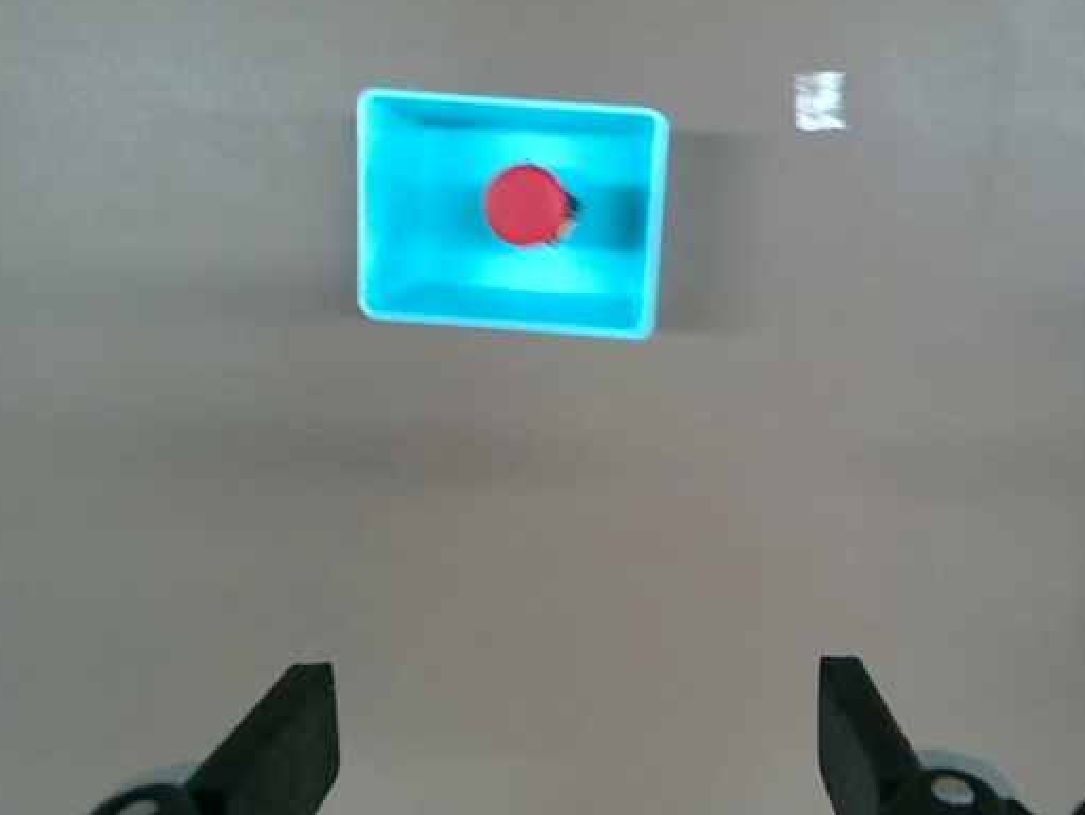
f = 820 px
Q: Grasp planning: width of the red button? Use centimetres. Tell me briefly.
A: 4.1cm
